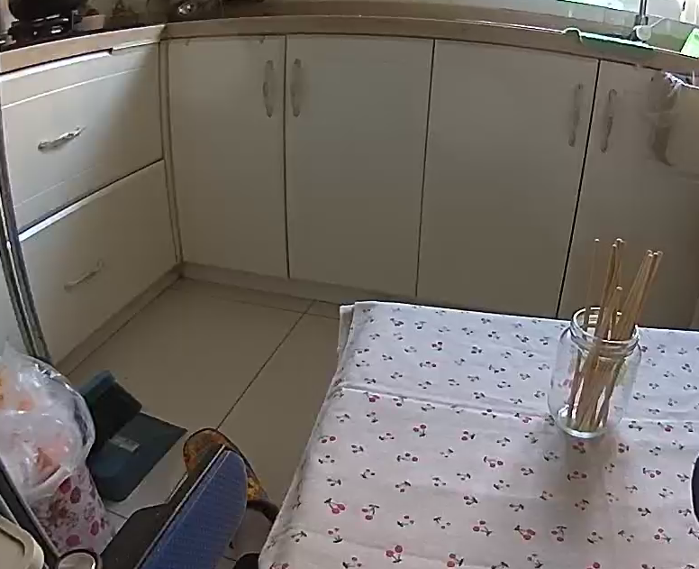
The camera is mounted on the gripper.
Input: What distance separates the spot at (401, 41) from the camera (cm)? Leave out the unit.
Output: 119.2
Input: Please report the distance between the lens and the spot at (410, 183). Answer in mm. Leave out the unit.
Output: 1339
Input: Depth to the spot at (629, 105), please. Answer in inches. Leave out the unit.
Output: 42.1
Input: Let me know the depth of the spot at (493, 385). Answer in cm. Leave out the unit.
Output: 59.6
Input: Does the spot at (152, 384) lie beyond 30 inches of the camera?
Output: Yes
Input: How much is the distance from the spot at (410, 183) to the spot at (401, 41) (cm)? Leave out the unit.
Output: 34.6
